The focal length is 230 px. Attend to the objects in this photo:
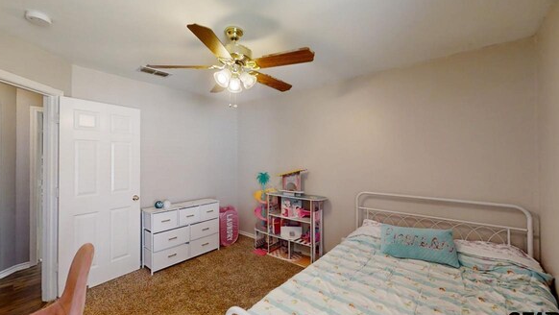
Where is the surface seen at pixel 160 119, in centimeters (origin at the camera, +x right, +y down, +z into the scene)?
(-168, -54, 326)

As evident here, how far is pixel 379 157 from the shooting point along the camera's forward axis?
2780mm

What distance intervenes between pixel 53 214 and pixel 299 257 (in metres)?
2.82

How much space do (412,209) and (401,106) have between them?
3.78 feet

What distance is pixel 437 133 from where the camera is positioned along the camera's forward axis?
2.43 m

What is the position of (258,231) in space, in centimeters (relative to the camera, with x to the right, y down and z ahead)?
(-32, 115, 361)

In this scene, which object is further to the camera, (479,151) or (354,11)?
(479,151)

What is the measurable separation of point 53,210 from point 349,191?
322 cm

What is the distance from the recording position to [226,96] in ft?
12.9

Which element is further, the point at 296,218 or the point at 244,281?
the point at 296,218

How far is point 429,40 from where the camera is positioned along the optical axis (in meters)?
2.06

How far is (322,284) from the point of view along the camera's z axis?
1.63m

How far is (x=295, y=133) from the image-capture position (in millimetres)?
3509

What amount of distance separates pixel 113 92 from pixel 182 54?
4.05 ft

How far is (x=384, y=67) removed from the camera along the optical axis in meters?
2.66

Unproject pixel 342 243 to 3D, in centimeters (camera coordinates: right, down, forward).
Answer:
(63, 87, 238)

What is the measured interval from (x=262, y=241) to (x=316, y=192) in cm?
121

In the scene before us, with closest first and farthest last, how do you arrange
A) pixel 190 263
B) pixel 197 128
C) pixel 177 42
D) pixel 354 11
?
pixel 354 11, pixel 177 42, pixel 190 263, pixel 197 128

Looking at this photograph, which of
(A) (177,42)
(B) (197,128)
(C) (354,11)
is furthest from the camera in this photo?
(B) (197,128)

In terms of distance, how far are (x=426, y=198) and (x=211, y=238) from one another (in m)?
2.84

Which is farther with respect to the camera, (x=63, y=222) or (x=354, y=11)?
(x=63, y=222)

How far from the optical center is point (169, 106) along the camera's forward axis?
3.35 m

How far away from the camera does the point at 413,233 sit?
2.18m
